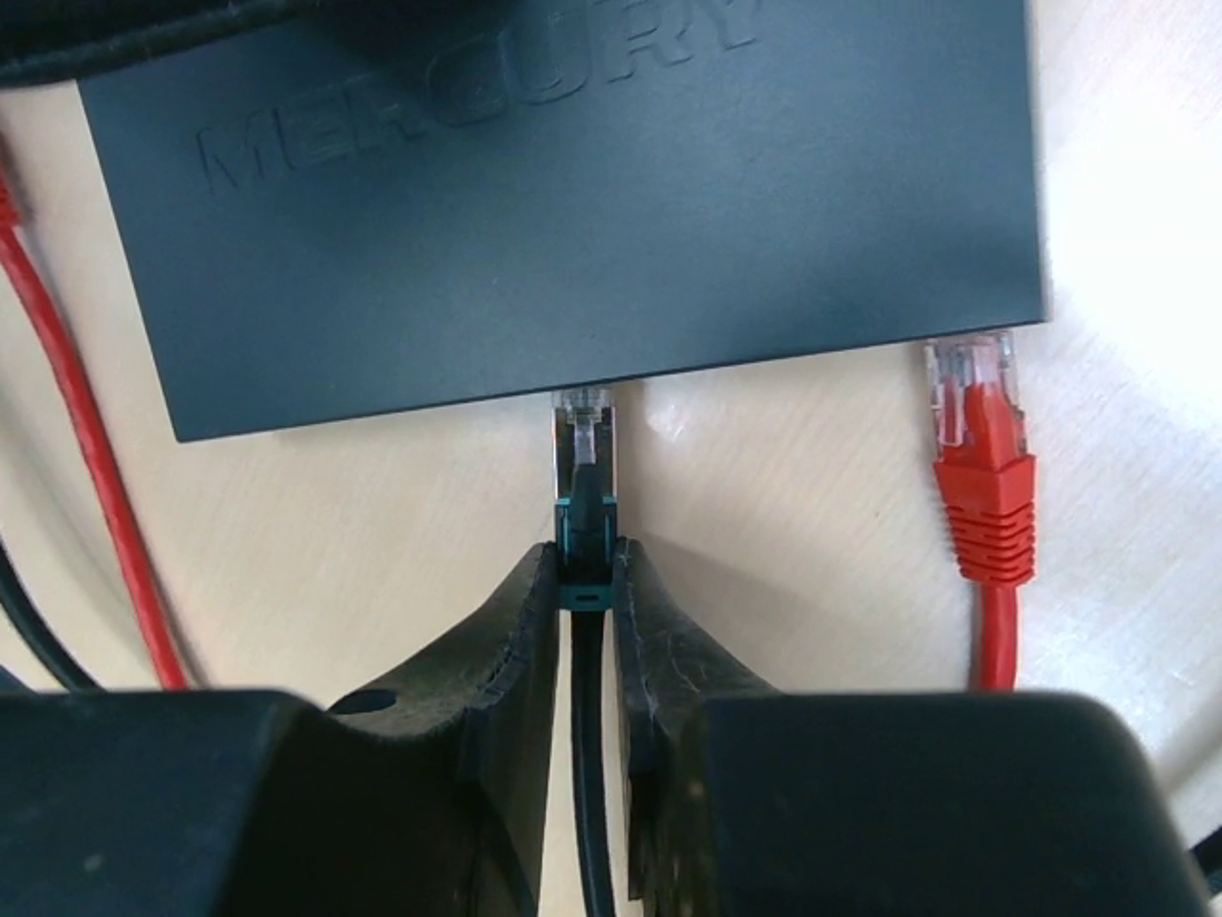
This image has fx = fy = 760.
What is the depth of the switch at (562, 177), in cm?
12.5
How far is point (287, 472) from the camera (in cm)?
17.4
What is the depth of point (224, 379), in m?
0.14
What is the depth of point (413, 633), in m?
0.17
